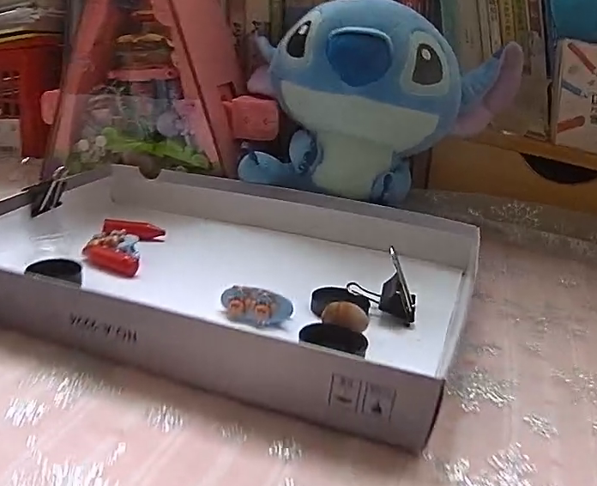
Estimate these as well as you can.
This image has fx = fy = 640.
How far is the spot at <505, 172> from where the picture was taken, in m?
0.541 m
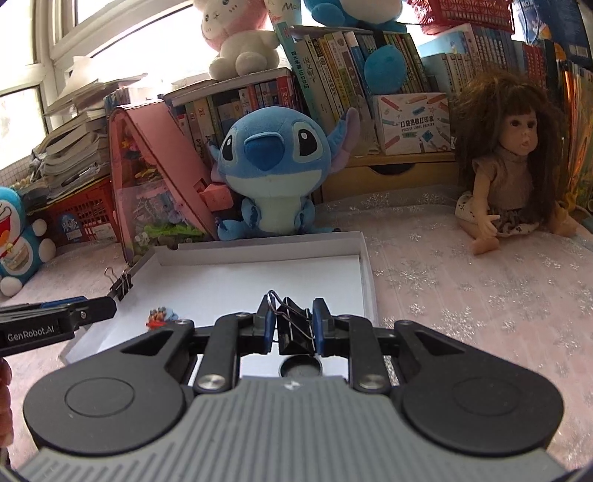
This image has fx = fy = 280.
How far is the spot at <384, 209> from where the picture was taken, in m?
0.396 m
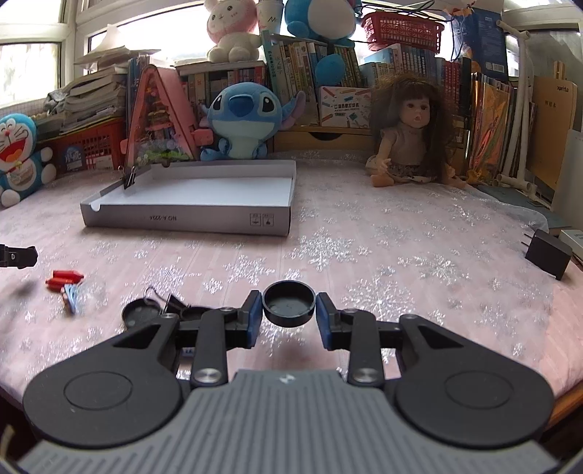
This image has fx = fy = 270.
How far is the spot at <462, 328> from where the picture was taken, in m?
0.174 m
